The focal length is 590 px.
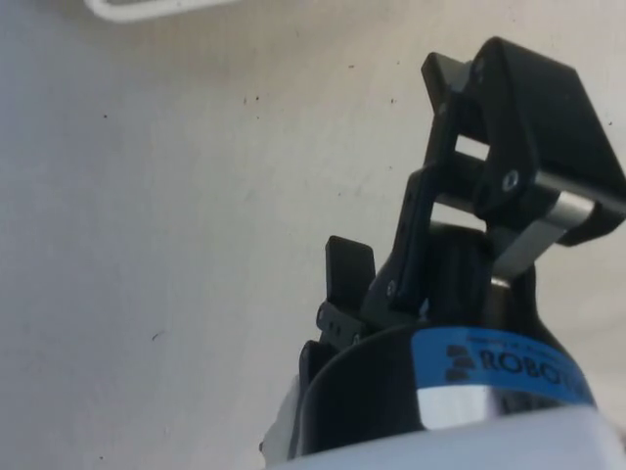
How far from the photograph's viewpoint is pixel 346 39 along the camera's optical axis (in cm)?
49.4

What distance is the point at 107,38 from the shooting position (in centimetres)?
47.5

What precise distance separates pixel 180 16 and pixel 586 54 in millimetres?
346

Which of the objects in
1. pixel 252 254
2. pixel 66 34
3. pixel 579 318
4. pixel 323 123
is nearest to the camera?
pixel 66 34

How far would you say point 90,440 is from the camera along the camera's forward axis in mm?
648

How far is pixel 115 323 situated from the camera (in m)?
0.59

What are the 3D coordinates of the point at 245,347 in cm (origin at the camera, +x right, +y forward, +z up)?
(-7.3, 62.1, -10.6)

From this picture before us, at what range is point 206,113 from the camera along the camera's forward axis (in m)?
0.51

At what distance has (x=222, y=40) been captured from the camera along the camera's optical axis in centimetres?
48.4

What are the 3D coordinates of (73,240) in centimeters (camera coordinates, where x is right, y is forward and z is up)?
(-22.1, 54.8, 0.5)

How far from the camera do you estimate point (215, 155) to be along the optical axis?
527mm

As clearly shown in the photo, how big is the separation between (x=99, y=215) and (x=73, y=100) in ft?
0.34

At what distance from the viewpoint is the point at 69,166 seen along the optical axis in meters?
0.52

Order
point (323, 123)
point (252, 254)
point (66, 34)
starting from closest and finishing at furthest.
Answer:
1. point (66, 34)
2. point (323, 123)
3. point (252, 254)

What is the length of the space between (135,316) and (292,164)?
0.718 feet

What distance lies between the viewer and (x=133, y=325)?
1.948 ft

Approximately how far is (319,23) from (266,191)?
0.499 ft

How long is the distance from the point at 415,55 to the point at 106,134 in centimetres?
27.1

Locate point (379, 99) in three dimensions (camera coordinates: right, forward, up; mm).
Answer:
(56, 521, 128)

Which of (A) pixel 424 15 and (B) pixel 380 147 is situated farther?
(B) pixel 380 147

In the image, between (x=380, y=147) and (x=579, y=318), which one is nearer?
(x=380, y=147)

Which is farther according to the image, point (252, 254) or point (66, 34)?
point (252, 254)

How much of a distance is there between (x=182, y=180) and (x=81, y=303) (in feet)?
0.53
